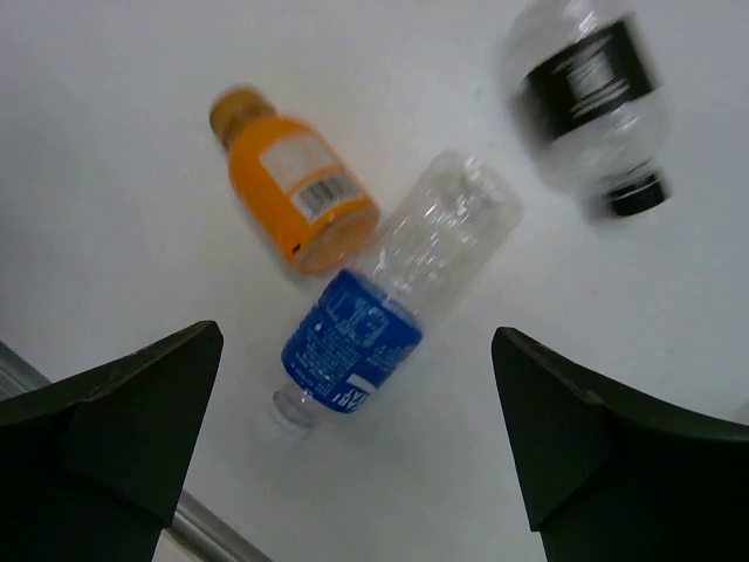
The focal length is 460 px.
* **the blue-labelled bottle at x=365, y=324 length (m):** 0.22
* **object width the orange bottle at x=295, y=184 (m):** 0.06
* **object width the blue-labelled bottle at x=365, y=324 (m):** 0.07
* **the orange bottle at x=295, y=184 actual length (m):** 0.13
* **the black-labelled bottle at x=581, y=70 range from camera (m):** 0.25
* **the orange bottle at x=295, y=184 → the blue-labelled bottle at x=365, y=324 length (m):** 0.09
